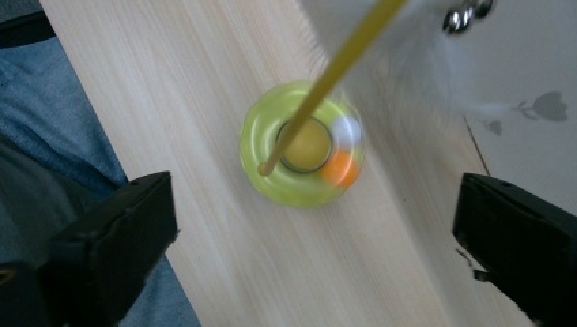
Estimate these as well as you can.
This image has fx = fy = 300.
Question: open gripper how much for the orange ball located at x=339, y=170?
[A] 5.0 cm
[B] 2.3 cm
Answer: B

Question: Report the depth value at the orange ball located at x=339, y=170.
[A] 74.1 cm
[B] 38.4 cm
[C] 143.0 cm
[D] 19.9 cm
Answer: D

